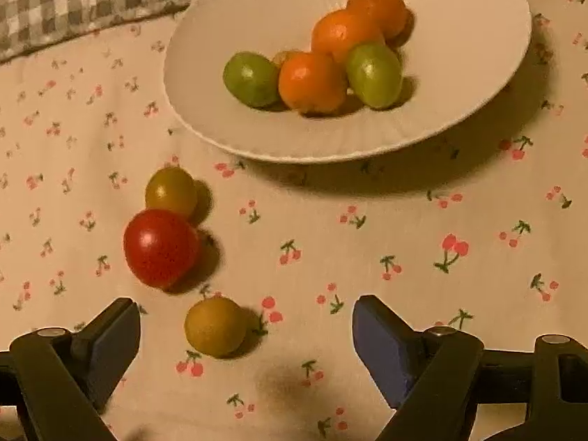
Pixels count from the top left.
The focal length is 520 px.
1. I'd like the distance from the camera to the white plate.
about 0.264 metres
2. the red tomato, width
about 0.037 metres
3. how far between the red tomato at (159, 240) and the white plate at (473, 23)
about 0.206 metres
